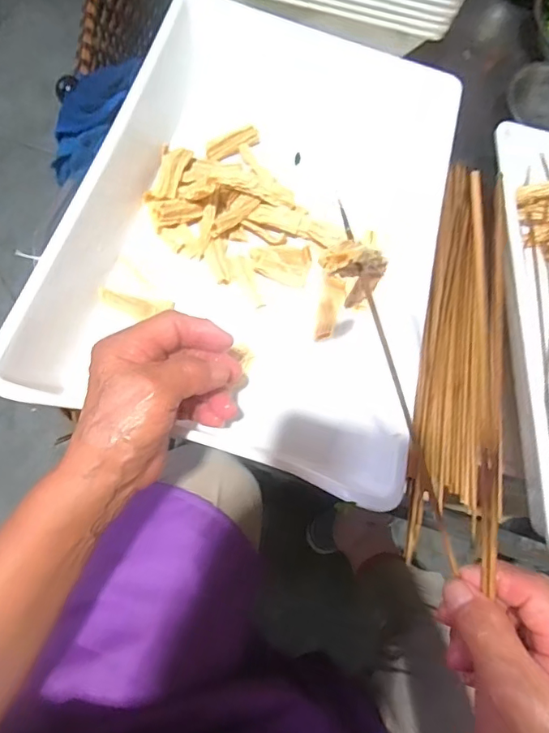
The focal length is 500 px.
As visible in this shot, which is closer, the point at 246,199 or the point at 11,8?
the point at 246,199

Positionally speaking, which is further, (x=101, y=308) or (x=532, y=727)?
(x=101, y=308)

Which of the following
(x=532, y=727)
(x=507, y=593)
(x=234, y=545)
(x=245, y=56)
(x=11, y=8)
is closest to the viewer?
(x=532, y=727)

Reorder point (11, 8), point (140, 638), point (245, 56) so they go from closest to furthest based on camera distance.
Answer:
point (140, 638) → point (245, 56) → point (11, 8)

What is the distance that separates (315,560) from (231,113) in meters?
0.684

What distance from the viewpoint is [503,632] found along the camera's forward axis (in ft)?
0.749

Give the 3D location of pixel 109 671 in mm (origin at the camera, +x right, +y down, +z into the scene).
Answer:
(-117, 216, 333)

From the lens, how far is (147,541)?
38.9 centimetres

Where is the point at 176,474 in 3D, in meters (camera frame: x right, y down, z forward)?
(-0.089, 0.097, 0.433)

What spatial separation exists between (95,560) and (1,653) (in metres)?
0.134

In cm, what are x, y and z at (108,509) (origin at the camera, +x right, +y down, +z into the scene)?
(-9.2, 7.9, 26.4)

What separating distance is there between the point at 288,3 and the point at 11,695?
24.97 inches

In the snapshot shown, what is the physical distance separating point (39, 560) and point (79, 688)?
143 mm

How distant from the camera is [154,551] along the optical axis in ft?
1.263

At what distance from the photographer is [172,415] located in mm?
263

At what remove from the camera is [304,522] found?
2.862 feet

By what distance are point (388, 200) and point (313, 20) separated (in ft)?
0.763

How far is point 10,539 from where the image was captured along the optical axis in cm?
24.5

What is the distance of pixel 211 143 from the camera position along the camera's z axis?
45.1cm

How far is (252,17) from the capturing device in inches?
18.73

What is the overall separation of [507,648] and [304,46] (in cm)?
49.3

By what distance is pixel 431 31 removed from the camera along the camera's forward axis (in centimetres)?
53.7

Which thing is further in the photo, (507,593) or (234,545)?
(234,545)
